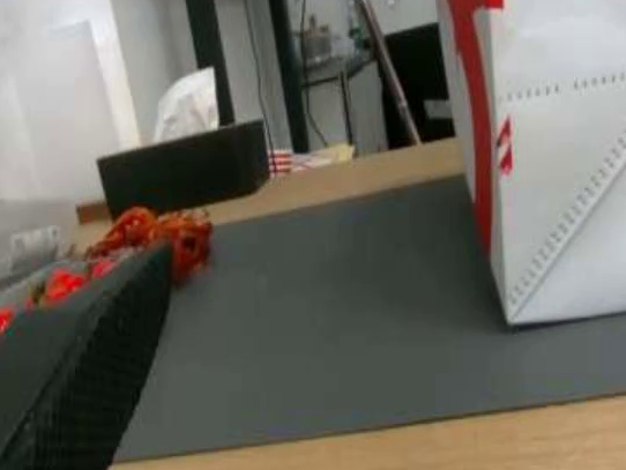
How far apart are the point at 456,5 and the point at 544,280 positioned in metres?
0.132

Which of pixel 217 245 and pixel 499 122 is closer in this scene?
pixel 499 122

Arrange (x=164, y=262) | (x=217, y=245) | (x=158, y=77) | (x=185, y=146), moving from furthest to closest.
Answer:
(x=158, y=77)
(x=185, y=146)
(x=217, y=245)
(x=164, y=262)

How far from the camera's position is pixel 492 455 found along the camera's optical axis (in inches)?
8.80

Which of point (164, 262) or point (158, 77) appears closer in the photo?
point (164, 262)

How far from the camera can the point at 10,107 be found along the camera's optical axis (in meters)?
0.993

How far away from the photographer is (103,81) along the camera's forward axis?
2.950ft

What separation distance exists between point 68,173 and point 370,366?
0.785 meters

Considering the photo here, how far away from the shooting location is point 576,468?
8.04 inches

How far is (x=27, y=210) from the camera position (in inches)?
28.13

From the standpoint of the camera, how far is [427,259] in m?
0.426

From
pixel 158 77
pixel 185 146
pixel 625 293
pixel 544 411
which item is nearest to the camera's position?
pixel 544 411

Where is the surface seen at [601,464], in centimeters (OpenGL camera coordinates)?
(10.8, -6.5, -20.2)

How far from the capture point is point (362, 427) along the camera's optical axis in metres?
0.263

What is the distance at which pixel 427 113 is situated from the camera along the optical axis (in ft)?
10.015

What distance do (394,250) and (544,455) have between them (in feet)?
0.854

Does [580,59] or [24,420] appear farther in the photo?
[580,59]

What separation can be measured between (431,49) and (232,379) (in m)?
2.768

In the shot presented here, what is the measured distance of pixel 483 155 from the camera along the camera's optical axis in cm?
32.3

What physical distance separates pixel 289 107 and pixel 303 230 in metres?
1.023

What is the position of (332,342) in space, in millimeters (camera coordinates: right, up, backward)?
(12, -50, -349)

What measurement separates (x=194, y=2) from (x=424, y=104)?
2227mm

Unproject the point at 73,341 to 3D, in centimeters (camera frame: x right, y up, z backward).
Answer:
(-3.6, -1.2, -8.8)
